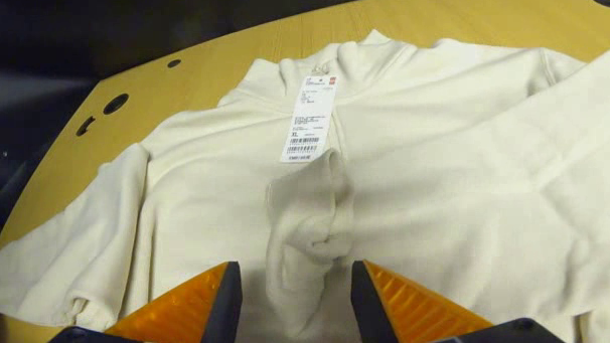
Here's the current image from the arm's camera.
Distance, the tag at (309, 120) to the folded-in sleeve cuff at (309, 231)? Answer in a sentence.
The segment joining the tag at (309, 120) and the folded-in sleeve cuff at (309, 231) has a length of 14.7 cm.
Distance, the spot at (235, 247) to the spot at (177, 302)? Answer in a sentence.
The segment joining the spot at (235, 247) and the spot at (177, 302) has a length of 11.7 cm.
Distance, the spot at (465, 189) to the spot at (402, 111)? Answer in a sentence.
The segment joining the spot at (465, 189) and the spot at (402, 111) has a length of 10.5 cm.
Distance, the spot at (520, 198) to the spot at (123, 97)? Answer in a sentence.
The segment joining the spot at (520, 198) and the spot at (123, 97) has a length of 56.9 cm.
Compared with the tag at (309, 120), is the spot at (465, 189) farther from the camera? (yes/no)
no
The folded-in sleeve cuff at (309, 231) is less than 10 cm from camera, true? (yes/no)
no
